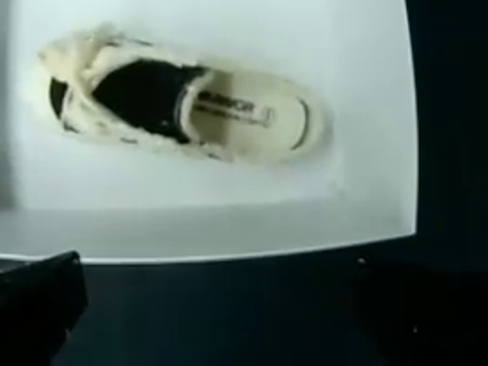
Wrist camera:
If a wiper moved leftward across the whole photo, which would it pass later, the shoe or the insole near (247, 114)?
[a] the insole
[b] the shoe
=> b
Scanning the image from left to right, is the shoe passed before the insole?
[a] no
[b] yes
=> b
